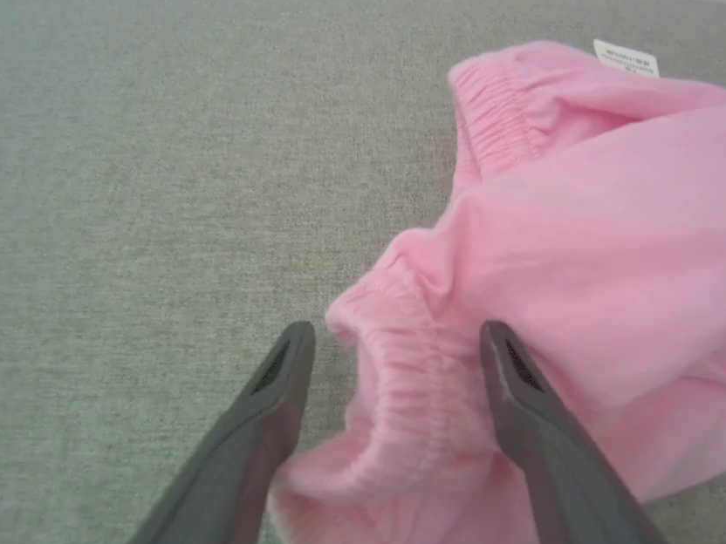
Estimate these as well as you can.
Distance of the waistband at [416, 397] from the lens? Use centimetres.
Around 8.8 cm.
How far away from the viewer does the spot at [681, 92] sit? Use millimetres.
Around 128 mm.
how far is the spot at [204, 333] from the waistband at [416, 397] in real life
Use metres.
Around 0.068 m.
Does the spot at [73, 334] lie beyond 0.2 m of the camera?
No.
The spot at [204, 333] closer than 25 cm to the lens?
Yes.
